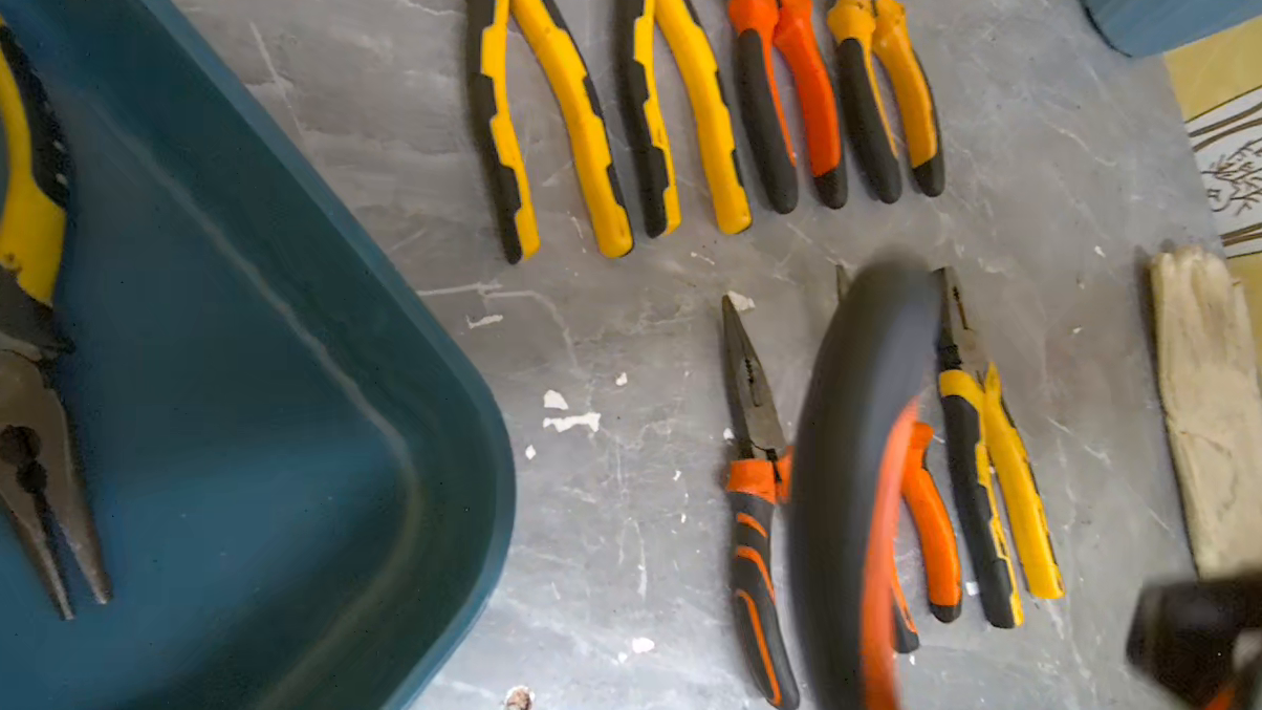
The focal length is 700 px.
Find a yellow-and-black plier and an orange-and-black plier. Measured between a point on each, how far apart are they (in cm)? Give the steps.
Yellow-and-black plier: pixel (985, 445), depth ≈ 37.0 cm
Orange-and-black plier: pixel (768, 4), depth ≈ 33.8 cm
Difference across the image ≈ 23.4 cm
Depth difference = 37.0 - 33.8 = 3.2 cm
Total distance = √(difference across the image² + depth difference²) = √(23.4² + 3.2²) = 23.6 cm
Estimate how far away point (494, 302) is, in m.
0.27
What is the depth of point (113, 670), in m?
0.19
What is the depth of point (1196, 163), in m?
0.57
